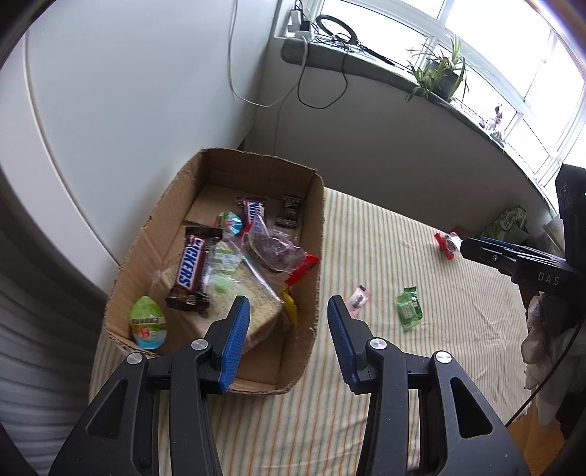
closer to viewer the small green pouch located at (407,310) vs pixel (453,220):
the small green pouch located at (407,310)
nearer item, pixel (429,192) vs pixel (404,311):
pixel (404,311)
the small green pouch located at (407,310) / pixel (453,220) distance:
81.0 cm
pixel (325,416) compared to pixel (210,385), nearer:
pixel (210,385)
Euclidean pixel (210,385)–pixel (429,192):
90.9 cm
estimated depth of pixel (278,197):
31.9 cm
distance from pixel (268,355) to pixel (278,197):
21.1 cm
